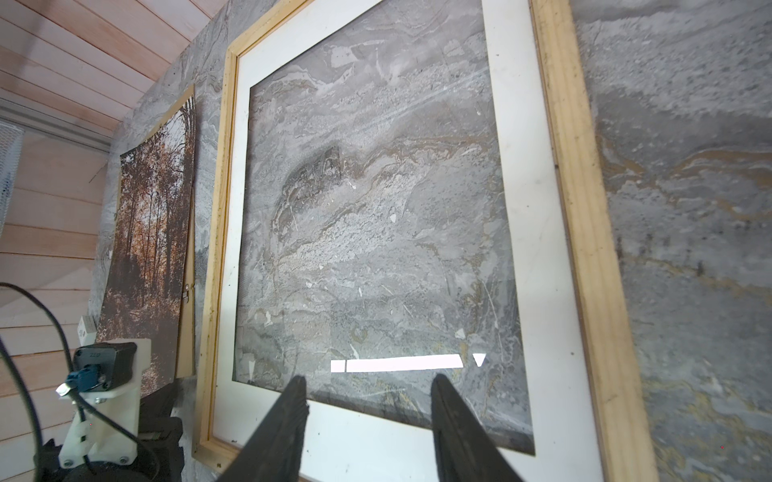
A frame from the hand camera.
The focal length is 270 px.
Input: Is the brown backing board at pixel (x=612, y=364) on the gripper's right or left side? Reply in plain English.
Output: My answer: right.
